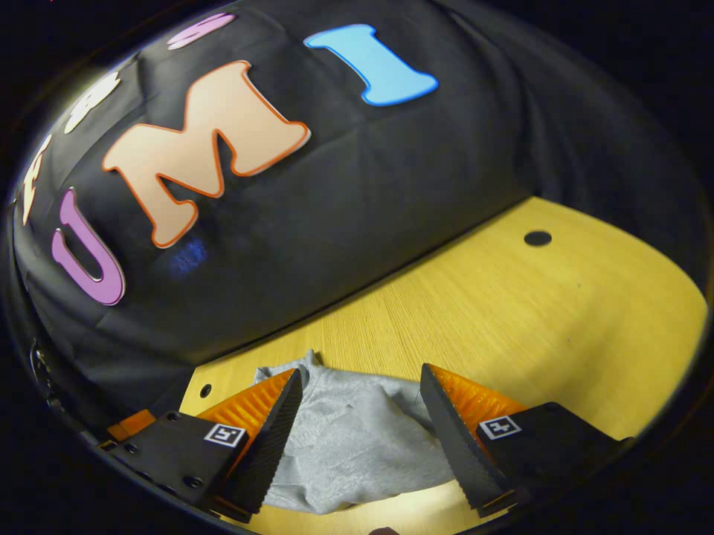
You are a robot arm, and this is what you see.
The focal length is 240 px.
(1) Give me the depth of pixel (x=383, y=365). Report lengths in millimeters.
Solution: 324 mm
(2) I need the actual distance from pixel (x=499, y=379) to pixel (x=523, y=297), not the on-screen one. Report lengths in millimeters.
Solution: 146 mm
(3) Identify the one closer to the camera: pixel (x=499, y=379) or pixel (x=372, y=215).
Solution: pixel (x=499, y=379)
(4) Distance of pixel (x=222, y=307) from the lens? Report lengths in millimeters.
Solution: 452 mm
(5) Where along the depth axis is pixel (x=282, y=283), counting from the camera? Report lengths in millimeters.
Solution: 450 mm
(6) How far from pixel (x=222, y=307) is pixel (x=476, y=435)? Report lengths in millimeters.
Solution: 516 mm
